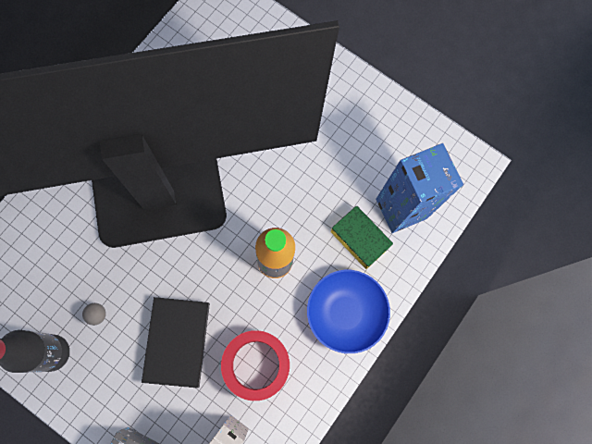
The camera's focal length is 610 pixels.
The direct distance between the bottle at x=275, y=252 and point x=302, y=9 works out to 149cm.
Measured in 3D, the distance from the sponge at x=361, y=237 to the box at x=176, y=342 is 35cm.
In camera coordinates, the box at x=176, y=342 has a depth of 99cm.
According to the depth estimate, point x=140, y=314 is 103cm from the camera.
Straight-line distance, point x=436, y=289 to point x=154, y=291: 114cm.
